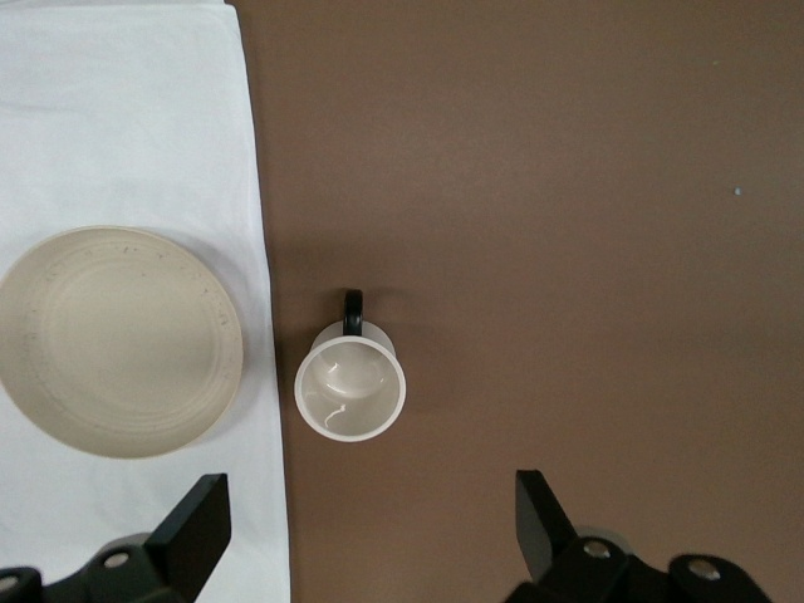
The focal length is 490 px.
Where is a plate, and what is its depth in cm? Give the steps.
Pixel: (121, 336)
Opposite edges: (121, 228), (121, 456)
Span in pixels = 456 − 228 = 228 px
True span ≈ 22.1 cm
Depth = focal length × true span ÷ span in pixels = 490 × 22.1 ÷ 228 = 47.5 cm
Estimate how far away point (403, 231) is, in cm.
47.5
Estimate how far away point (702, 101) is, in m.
0.47
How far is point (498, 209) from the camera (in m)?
0.48
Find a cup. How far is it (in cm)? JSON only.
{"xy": [349, 377], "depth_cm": 49.7}
